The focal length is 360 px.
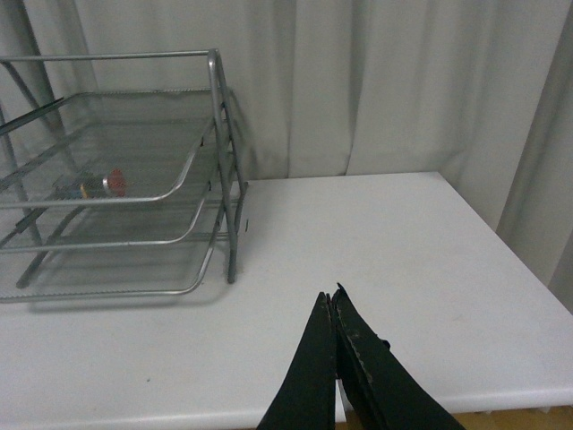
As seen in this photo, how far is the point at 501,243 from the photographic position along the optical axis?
0.531 m

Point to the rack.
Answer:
(126, 179)

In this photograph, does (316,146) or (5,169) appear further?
(316,146)

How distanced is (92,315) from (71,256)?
0.478 ft

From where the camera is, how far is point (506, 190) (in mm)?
667

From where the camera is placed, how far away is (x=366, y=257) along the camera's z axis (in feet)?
1.692

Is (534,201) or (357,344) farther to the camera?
(534,201)

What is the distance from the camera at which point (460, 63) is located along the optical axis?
59.8cm

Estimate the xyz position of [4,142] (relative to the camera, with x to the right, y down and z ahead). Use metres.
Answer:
(-0.373, -0.101, 0.467)

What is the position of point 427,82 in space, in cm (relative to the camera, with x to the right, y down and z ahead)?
(24.7, -24.0, 62.4)

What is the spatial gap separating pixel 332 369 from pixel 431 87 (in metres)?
0.662

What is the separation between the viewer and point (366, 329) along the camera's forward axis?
81mm

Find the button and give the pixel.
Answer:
(106,184)

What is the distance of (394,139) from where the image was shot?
69.1 centimetres

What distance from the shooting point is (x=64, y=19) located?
52.3 cm

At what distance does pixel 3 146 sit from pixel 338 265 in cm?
47.7

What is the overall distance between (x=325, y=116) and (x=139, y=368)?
498mm

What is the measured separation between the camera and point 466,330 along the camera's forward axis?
398mm

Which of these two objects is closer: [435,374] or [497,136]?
[435,374]
